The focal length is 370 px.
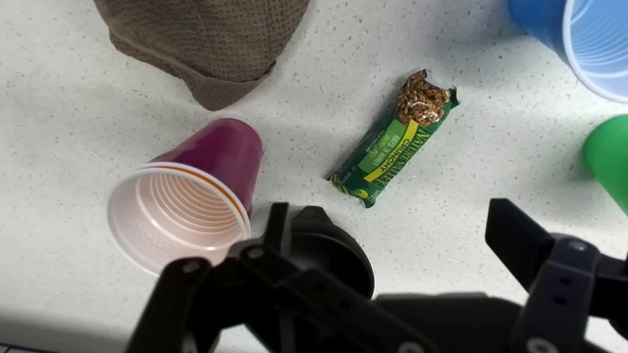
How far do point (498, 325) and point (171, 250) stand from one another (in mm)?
227

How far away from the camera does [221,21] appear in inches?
9.60

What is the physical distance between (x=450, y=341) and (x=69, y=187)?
1.376 feet

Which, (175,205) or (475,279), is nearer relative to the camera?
(175,205)

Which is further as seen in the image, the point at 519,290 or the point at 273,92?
the point at 519,290

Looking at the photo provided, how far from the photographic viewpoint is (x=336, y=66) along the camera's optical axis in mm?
301

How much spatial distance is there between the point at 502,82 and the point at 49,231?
0.49 m

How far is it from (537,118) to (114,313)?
1.744 ft

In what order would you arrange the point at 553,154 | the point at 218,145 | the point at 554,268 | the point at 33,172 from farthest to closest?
the point at 33,172, the point at 553,154, the point at 218,145, the point at 554,268

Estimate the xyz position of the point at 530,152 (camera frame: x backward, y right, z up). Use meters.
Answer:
(-0.320, 0.190, 0.021)

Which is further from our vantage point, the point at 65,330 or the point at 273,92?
the point at 65,330

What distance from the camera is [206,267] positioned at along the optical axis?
0.359 feet

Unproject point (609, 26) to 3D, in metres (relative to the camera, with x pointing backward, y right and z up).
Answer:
(-0.229, 0.186, 0.094)

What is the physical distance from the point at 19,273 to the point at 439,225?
50.6 centimetres

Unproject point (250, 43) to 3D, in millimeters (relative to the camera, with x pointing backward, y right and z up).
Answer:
(-257, -44, 93)

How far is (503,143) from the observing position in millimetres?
319

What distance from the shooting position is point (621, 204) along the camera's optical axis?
267 millimetres

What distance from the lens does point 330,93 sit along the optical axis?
0.31 meters

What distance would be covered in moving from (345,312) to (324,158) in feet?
0.87

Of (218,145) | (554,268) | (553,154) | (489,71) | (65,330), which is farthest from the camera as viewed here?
(65,330)

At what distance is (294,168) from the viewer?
0.35 m

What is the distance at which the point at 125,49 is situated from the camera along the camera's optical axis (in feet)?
0.87

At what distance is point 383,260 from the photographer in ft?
1.30
